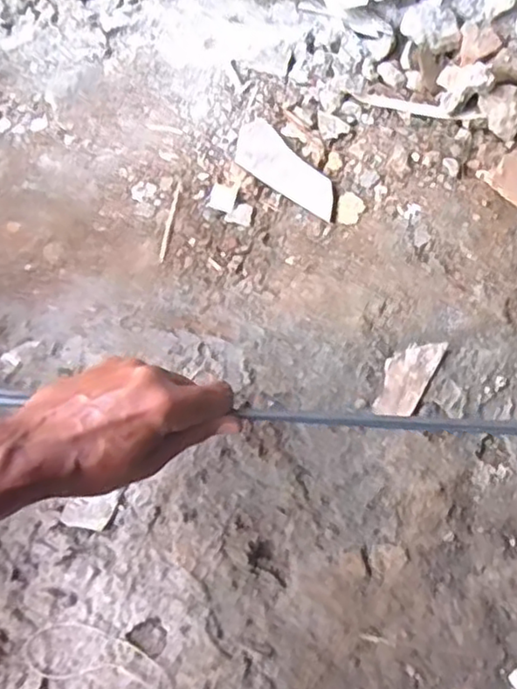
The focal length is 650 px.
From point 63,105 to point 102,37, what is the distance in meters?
0.086

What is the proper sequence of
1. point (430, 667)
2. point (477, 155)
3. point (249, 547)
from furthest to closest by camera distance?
point (477, 155) > point (249, 547) > point (430, 667)

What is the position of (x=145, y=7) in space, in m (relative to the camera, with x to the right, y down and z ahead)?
(-0.115, -0.356, 0.692)

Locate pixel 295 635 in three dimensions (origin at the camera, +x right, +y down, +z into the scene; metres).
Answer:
(0.033, 0.230, 0.534)

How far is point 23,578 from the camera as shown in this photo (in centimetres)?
58.7

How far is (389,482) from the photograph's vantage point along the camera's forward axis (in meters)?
0.531

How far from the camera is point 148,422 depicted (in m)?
0.434

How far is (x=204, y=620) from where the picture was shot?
1.794 feet

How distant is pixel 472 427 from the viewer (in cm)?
47.1

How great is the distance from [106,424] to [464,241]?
13.89 inches

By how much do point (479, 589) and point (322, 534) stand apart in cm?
13.1

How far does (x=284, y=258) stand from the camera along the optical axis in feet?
1.964

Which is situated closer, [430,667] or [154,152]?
[430,667]

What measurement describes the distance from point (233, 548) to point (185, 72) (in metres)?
0.459

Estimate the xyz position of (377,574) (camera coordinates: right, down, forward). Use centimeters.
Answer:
(9.7, 18.1, 51.8)

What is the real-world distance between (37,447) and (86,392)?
4.4cm

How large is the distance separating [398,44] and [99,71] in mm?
304

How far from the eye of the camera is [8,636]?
582 millimetres

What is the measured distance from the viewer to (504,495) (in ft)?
1.721

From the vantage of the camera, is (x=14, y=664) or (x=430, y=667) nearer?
(x=430, y=667)

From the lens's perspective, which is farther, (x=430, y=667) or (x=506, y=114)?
(x=506, y=114)

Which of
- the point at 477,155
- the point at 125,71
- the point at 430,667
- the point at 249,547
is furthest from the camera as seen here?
the point at 125,71

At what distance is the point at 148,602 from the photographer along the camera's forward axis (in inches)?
22.10
